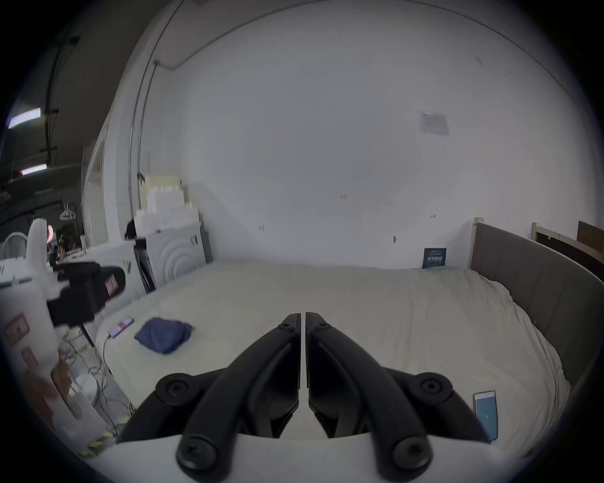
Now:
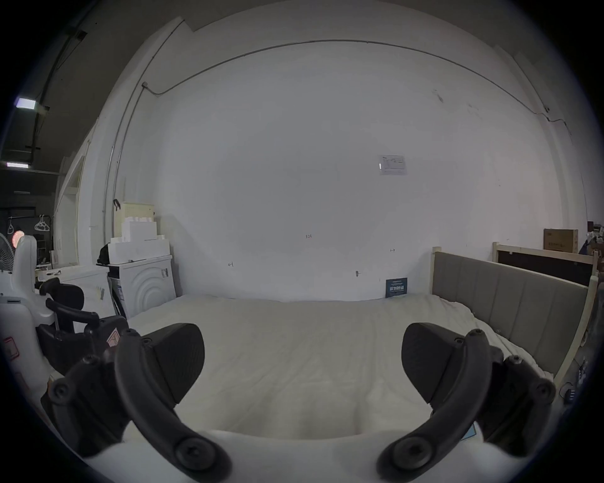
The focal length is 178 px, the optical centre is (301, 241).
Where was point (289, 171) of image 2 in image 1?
[320, 128]
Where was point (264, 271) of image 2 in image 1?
[296, 234]
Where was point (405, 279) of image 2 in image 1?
[444, 250]
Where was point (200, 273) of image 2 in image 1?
[231, 238]
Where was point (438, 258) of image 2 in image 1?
[480, 230]
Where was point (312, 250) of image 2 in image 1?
[347, 212]
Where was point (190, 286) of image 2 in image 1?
[220, 252]
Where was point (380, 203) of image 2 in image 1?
[421, 164]
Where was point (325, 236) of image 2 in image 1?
[361, 197]
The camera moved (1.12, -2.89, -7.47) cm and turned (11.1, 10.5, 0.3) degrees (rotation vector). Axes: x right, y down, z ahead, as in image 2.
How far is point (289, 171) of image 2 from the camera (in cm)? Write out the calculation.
Match in image 1: (320, 128)
Lens distortion: too large to triangulate
Estimated depth ≈ 127.9 cm
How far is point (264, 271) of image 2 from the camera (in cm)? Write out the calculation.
Match in image 1: (296, 234)
Lens distortion: small
With the camera's turn undone = (296, 234) rotated by (-11.1, -10.5, -0.3) degrees = (263, 269)
Shift in y = 269 - 271 = -2 px, too small to triangulate
Estimated depth ≈ 133.6 cm
